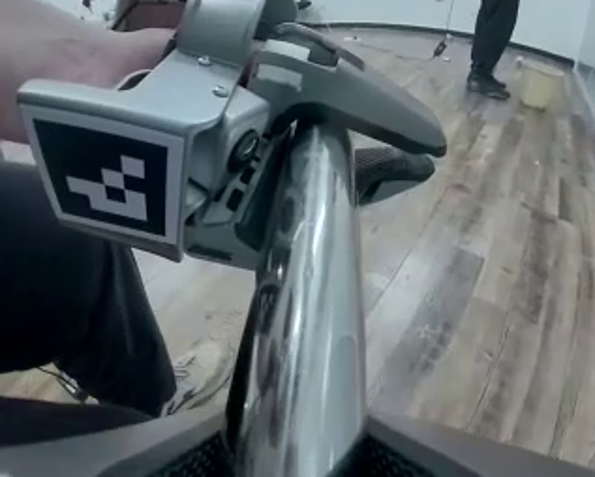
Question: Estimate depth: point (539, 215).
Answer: 806 mm

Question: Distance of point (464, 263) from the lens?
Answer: 712 mm

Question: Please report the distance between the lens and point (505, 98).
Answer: 1544 mm

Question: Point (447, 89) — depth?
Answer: 1665 mm

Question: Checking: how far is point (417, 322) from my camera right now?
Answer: 617 mm

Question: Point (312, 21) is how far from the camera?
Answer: 4085 mm

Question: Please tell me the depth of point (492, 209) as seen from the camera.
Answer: 848 mm

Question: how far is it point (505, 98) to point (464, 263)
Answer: 1566 mm

